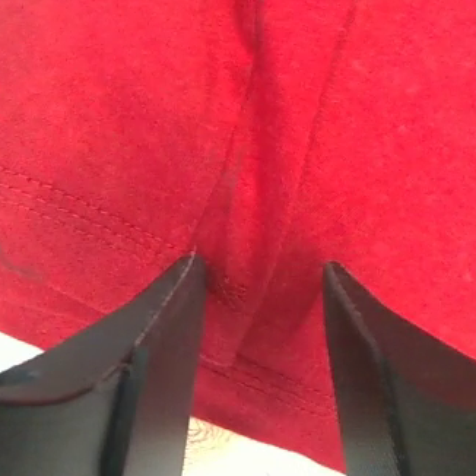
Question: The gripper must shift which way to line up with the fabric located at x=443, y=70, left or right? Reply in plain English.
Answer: Hmm, right.

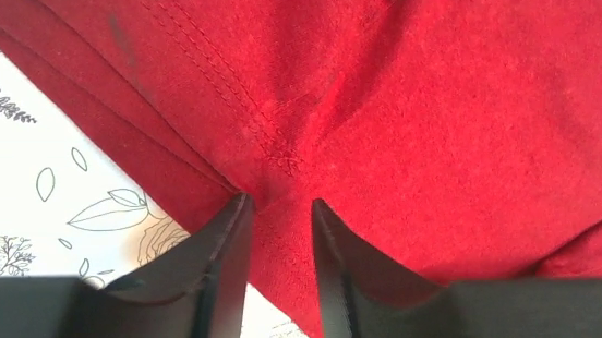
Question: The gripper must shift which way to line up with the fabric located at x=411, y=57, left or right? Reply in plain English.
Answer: Hmm, right.

